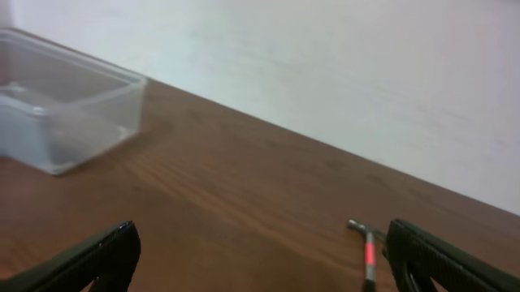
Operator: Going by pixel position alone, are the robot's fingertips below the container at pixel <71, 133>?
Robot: Yes.
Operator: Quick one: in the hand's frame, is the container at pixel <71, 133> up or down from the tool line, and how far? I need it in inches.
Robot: 1.9 in down.
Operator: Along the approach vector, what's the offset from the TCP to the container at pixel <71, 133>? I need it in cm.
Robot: Approx. 22.4 cm.
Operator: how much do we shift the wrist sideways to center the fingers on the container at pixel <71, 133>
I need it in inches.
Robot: 9.1 in to the left.
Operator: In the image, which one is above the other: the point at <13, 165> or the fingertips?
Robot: The point at <13, 165>.
